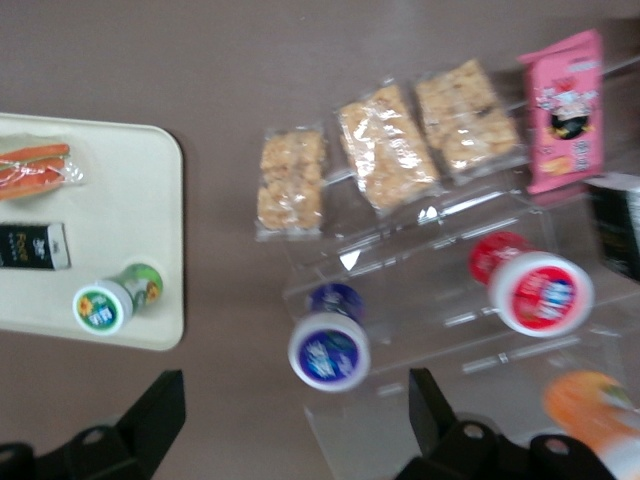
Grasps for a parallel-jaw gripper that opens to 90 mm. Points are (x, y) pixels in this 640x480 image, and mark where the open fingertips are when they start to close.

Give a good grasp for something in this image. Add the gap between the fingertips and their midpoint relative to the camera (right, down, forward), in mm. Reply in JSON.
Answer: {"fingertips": [[253, 181], [335, 183]], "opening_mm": 84, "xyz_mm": [-31, -58, 389]}

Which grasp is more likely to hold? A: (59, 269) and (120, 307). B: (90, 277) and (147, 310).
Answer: B

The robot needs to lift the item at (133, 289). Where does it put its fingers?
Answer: [[94, 271], [135, 328]]

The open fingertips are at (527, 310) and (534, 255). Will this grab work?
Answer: No

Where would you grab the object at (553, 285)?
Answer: [[486, 320], [568, 243]]

